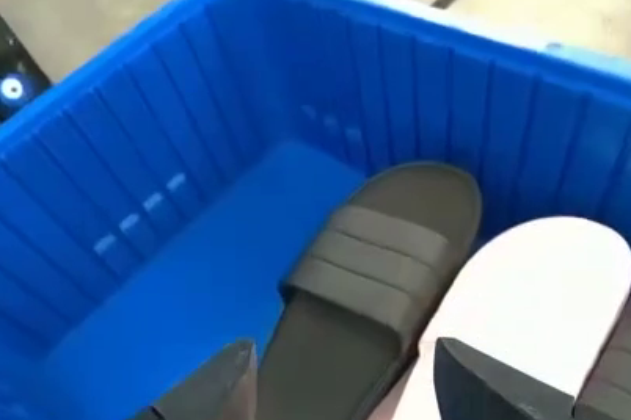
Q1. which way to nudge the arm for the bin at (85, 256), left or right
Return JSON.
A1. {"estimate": "left"}

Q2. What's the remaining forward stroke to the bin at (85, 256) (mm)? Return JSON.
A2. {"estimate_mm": 365}

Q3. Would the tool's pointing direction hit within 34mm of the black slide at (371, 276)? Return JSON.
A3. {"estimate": false}

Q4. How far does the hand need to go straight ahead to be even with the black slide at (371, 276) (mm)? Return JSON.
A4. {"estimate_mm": 229}

